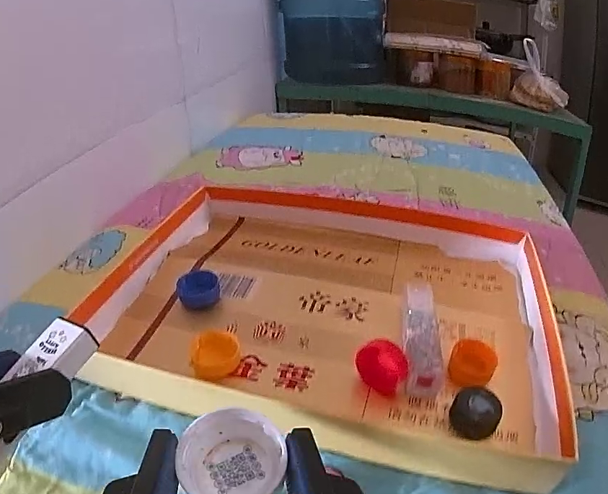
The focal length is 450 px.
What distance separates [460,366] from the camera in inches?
9.65

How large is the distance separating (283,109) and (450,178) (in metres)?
0.663

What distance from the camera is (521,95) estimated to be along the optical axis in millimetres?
997

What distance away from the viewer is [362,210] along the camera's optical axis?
0.387 m

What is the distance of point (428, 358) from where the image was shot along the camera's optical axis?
0.239 metres

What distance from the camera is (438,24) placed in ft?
3.454

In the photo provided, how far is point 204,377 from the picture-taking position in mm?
249

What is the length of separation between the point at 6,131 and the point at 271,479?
13.73 inches

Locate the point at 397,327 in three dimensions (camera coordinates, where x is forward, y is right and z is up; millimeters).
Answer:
(286, 62, -51)

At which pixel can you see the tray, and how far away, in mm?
[553, 473], 170 mm

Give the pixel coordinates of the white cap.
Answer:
(232, 467)

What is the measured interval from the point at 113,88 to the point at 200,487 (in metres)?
0.460

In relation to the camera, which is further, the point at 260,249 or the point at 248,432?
the point at 260,249

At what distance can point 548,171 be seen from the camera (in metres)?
2.185

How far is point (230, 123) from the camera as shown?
800 mm

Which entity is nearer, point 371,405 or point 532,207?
point 371,405

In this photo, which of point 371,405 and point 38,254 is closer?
point 371,405

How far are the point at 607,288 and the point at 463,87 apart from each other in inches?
33.49

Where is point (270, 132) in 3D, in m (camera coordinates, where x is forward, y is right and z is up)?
(0.706, -0.049, 0.188)
